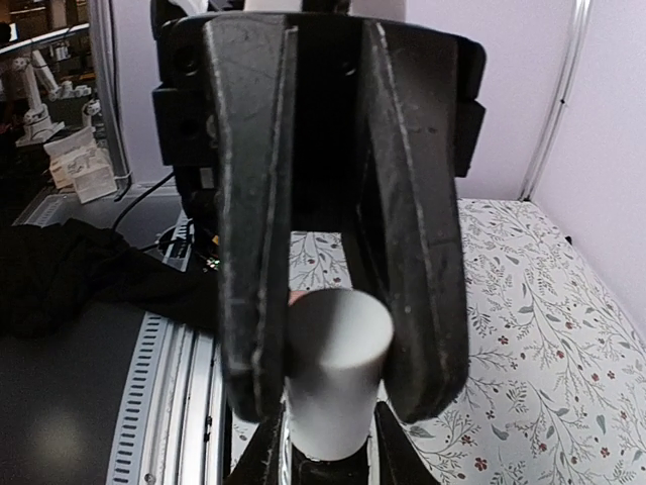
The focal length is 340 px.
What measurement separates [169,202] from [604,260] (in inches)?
36.98

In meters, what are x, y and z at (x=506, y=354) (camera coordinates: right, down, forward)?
(0.262, 0.163, 0.429)

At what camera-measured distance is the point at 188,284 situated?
0.433 metres

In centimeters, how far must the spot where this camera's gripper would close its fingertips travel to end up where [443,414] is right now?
33.9

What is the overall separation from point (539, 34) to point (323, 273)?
2.335ft

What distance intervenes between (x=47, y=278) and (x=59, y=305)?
0.050m

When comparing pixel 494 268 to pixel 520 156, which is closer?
pixel 494 268

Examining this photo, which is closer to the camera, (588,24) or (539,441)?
(539,441)

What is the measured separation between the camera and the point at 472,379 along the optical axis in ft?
1.307

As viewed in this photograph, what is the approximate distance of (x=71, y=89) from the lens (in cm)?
85.5

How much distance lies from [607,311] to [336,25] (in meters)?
0.709

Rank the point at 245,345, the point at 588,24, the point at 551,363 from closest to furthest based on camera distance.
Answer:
the point at 245,345 < the point at 551,363 < the point at 588,24

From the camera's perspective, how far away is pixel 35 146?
34.81 inches

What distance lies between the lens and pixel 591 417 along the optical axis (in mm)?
335

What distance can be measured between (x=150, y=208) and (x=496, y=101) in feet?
2.608

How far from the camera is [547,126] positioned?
712 millimetres

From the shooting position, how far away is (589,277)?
0.569m

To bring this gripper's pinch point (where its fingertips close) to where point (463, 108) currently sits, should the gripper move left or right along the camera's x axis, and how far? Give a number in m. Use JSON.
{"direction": "right", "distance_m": 0.044}

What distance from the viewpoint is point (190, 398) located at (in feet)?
1.166

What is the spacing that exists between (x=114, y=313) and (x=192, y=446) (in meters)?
0.237

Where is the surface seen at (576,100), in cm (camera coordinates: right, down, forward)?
(59.8, -33.0, 61.5)

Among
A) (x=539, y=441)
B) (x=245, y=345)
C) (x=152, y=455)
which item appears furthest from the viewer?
(x=539, y=441)

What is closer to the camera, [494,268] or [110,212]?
[494,268]

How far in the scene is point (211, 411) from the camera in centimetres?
34.7

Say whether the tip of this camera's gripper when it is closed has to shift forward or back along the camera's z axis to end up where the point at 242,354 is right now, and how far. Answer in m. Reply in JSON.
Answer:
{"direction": "back", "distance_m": 0.052}

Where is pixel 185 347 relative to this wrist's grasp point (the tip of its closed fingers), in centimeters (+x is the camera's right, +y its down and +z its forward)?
(-18.3, 8.7, 31.8)

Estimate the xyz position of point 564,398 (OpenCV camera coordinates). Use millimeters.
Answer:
(337, 221, 365)
